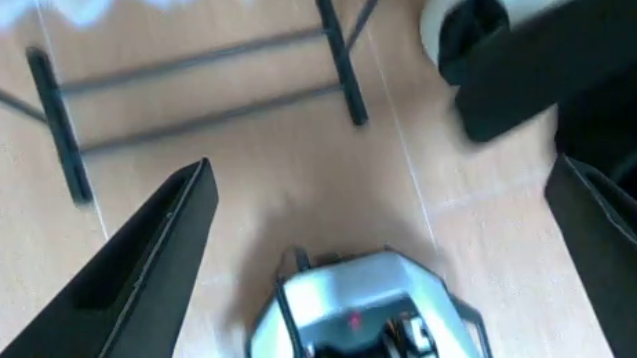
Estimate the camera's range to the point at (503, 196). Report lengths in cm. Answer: 131.1 cm
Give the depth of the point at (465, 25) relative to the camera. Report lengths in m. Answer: 0.993 m
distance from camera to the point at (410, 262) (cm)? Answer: 99.8 cm
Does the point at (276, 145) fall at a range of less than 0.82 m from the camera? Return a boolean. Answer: false
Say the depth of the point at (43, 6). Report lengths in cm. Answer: 119.9 cm
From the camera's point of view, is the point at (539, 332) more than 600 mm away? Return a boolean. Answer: true
